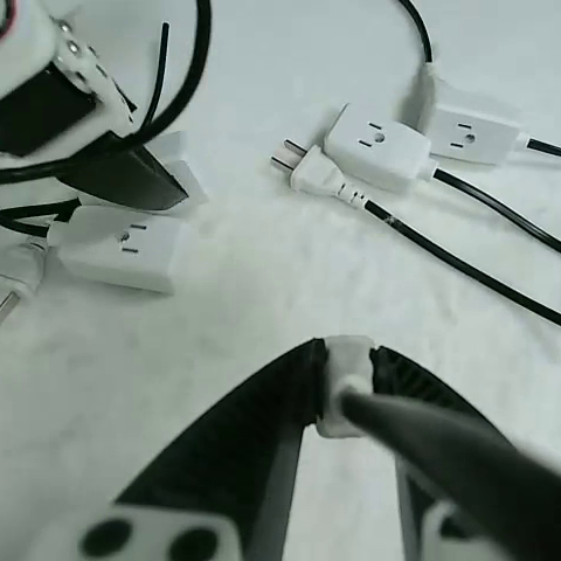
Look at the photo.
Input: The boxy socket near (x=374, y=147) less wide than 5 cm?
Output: yep
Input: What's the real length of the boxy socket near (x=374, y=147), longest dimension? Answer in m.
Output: 0.050 m
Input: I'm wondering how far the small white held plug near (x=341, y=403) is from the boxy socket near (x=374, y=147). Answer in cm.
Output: 17.1 cm
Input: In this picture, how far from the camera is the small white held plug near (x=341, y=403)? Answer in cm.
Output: 11.3 cm
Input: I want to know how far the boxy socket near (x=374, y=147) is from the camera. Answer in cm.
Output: 25.9 cm
